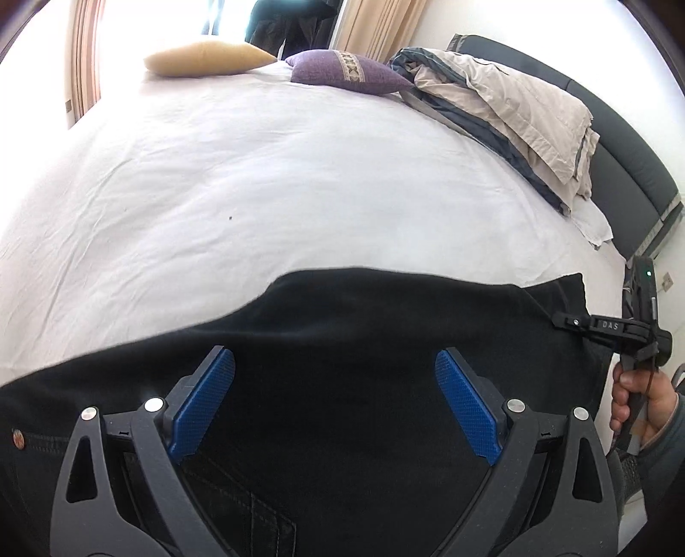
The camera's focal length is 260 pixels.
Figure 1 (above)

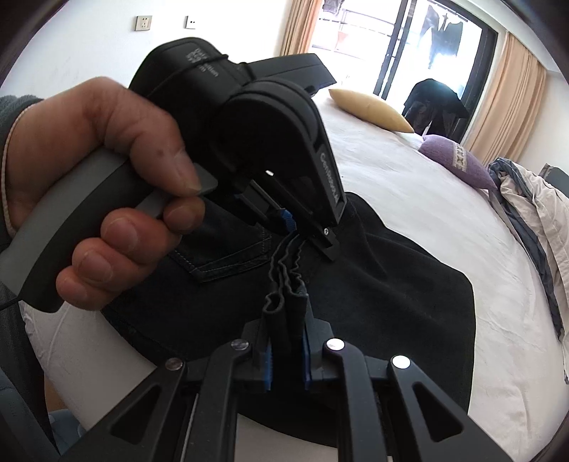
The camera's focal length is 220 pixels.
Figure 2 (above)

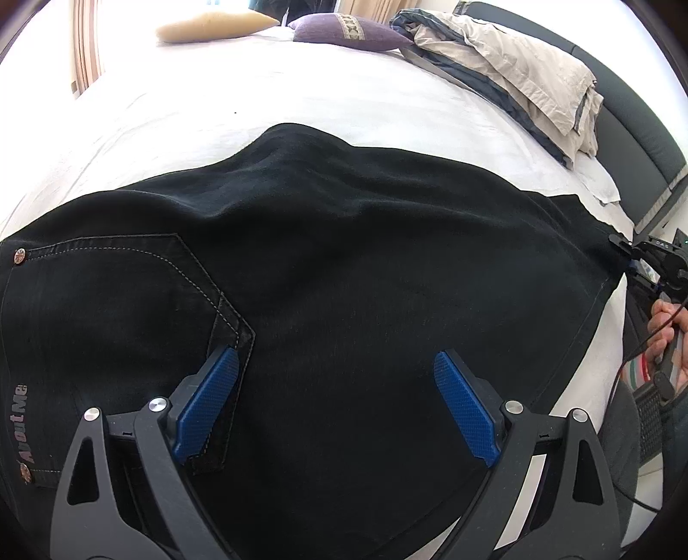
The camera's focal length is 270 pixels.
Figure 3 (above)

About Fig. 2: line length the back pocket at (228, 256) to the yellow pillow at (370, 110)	94.2 cm
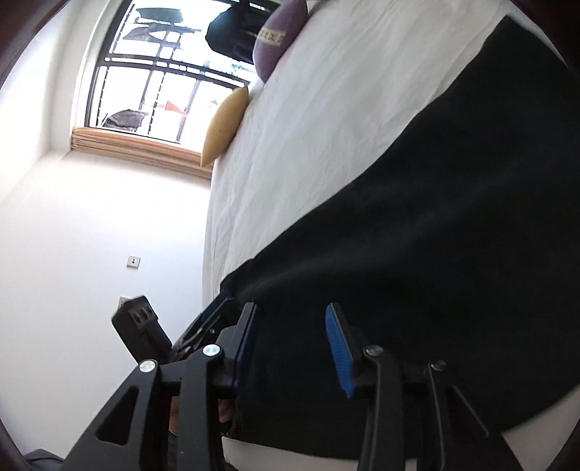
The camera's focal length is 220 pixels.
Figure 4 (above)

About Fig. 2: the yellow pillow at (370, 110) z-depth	77.3 cm
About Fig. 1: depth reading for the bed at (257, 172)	29.4 cm
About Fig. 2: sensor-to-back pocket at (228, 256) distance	19.7 cm
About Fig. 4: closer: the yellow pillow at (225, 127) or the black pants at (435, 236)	the black pants
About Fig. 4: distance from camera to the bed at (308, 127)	27.0 cm
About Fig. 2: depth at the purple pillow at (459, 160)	68.9 cm
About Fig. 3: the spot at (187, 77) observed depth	31.4 cm
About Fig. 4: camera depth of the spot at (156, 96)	252.6 cm
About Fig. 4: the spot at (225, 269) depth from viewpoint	45.7 cm
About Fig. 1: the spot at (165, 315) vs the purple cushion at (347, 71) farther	the purple cushion at (347, 71)
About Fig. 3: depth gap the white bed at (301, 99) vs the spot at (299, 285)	17.0 cm
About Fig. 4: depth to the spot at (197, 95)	281.2 cm
